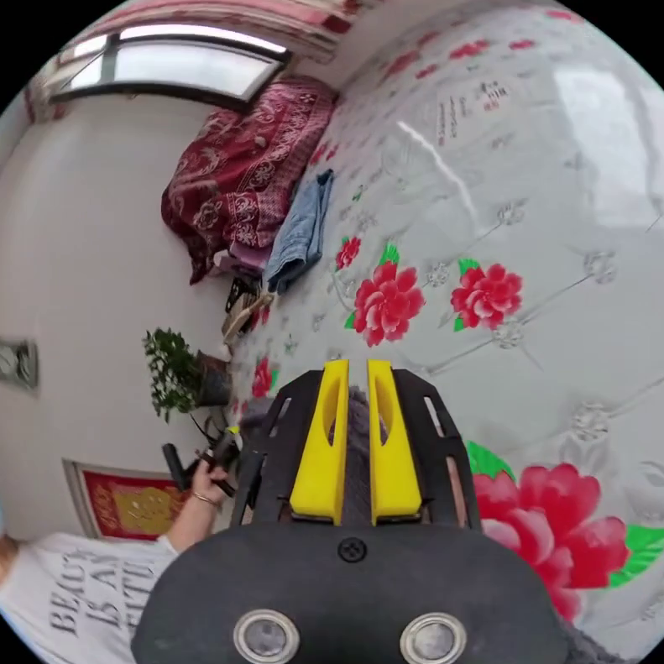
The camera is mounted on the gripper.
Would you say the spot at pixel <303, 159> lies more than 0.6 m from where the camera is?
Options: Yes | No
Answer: Yes
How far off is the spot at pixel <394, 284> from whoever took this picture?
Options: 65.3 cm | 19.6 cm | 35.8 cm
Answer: 35.8 cm
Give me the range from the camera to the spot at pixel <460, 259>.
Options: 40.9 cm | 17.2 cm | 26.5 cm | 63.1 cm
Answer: 26.5 cm
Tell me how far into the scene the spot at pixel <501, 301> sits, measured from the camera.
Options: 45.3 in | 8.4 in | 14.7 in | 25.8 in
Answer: 8.4 in
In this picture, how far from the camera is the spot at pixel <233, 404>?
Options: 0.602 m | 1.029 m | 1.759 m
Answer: 1.029 m
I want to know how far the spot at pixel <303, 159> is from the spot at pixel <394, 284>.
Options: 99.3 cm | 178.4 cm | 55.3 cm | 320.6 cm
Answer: 99.3 cm
